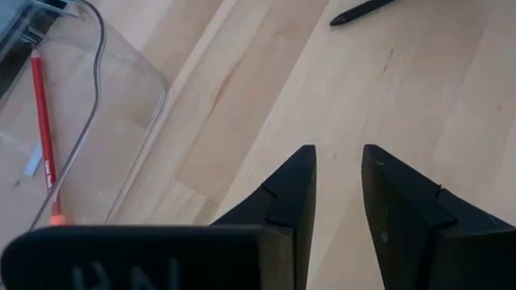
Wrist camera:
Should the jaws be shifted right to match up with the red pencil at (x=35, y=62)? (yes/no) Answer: No.
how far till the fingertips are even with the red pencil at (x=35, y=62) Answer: About 8in.
